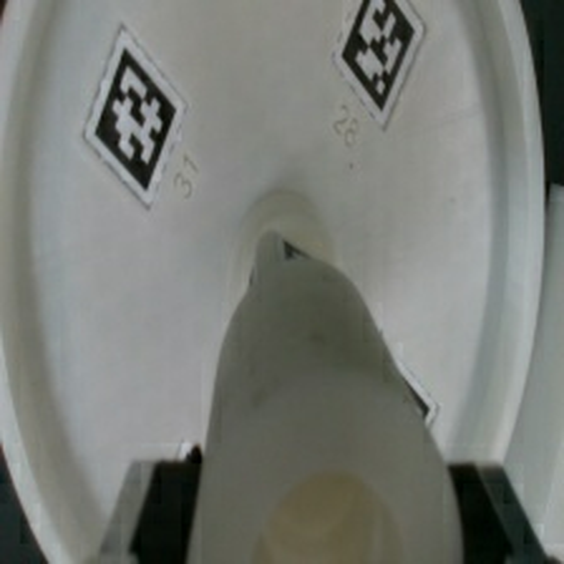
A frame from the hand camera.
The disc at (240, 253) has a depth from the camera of 16 cm.
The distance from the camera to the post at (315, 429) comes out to 7 cm.
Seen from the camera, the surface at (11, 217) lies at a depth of 14 cm.
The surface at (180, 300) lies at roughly 16 cm from the camera.
